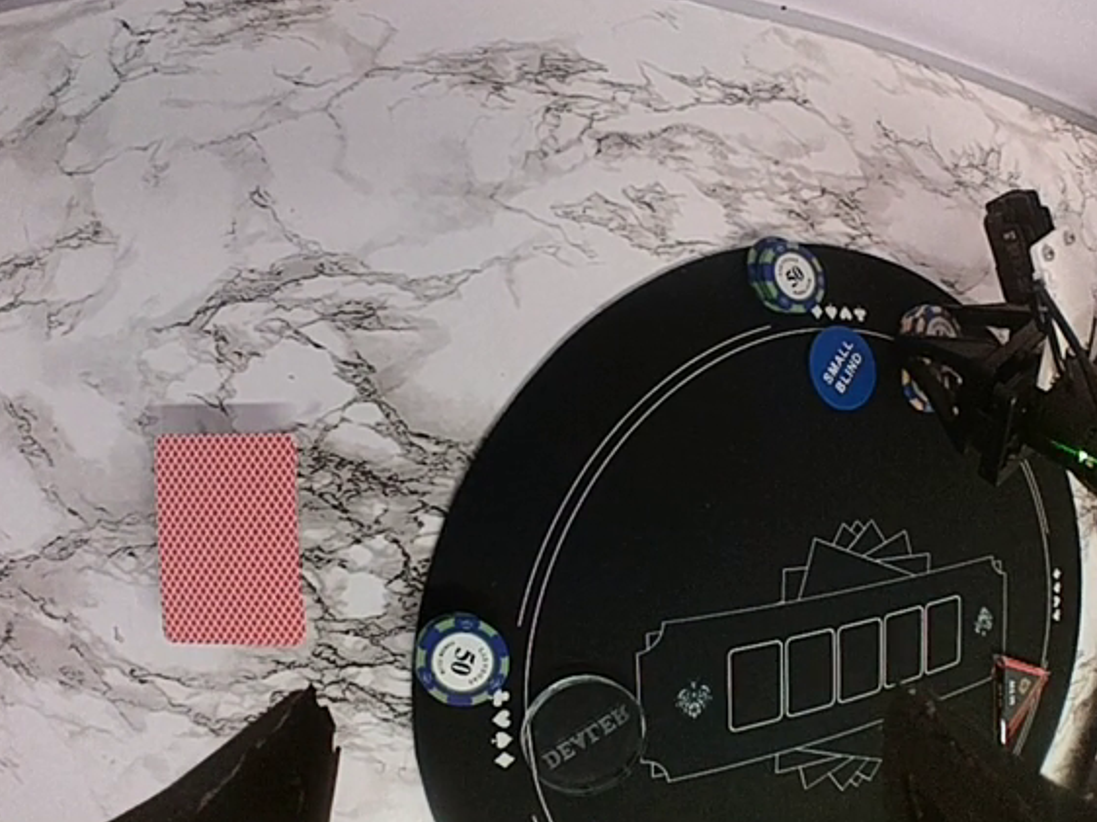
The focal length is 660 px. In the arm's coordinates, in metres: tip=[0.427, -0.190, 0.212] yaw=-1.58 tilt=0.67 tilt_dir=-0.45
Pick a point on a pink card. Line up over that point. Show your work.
Pink card: at (229, 549)
Where the gripper would land: (463, 584)
Offset right in the image ~ -0.102 m
Offset up in the image ~ 0.014 m
Image right, in the arm's axes = (cos(yaw), sin(yaw)) = (cos(-1.58), sin(-1.58)) = (-0.009, -1.000)
Image up, in the arm's axes = (-sin(yaw), cos(yaw)) = (1.000, -0.009)
Move = offset right * image right + offset up * image up = -0.102 * (-0.009, -1.000) + 0.014 * (1.000, -0.009) = (0.015, 0.102) m
Goal = tip + move = (0.427, -0.190) + (0.015, 0.102) = (0.442, -0.088) m
Length of the move = sqrt(0.015**2 + 0.102**2) = 0.103 m
Lined up before the move (within 0.02 m)? 0.103 >= 0.02, so no
